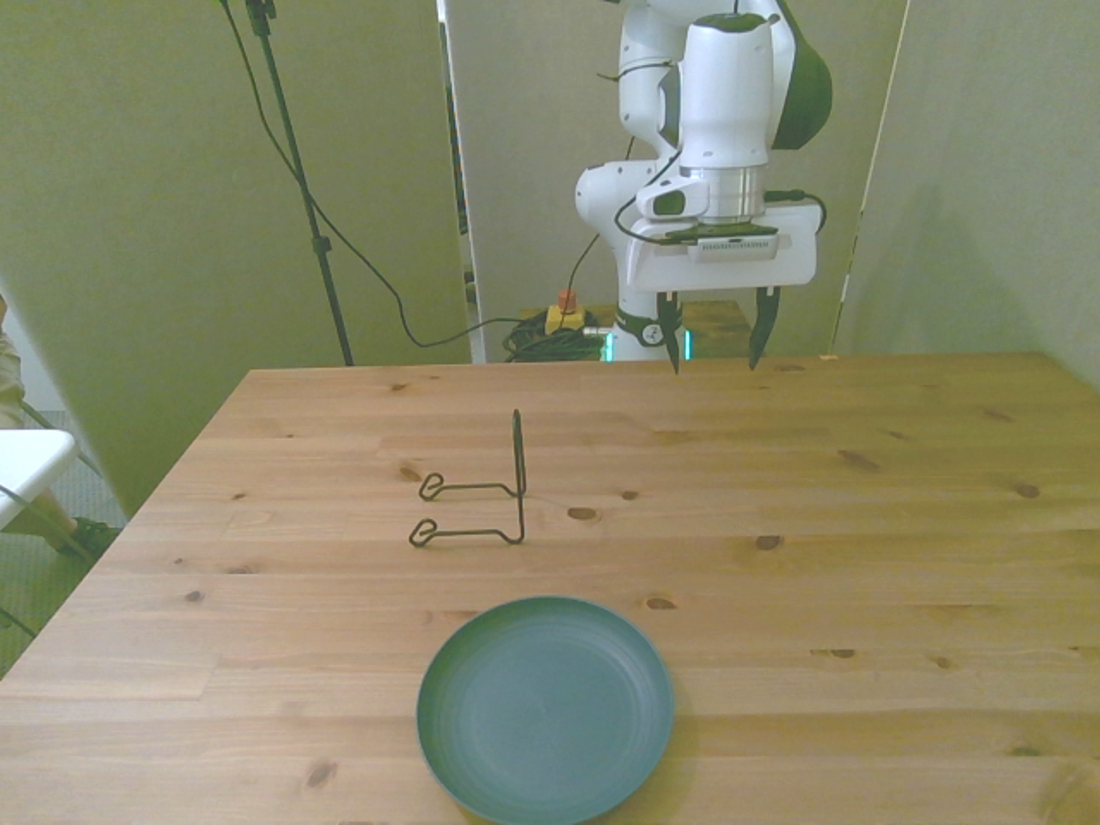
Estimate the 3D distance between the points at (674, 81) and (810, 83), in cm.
13.9
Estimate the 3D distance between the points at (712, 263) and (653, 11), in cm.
36.8
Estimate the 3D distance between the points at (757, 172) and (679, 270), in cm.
11.9
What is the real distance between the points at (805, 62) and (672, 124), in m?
0.148
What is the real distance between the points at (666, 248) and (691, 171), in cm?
7.9
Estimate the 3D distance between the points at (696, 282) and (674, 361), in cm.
9.4
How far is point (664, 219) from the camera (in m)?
0.664
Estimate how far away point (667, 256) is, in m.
0.695
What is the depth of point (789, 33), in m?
0.721
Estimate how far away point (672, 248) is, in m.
0.693
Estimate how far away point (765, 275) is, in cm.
70.0
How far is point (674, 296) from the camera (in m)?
0.720
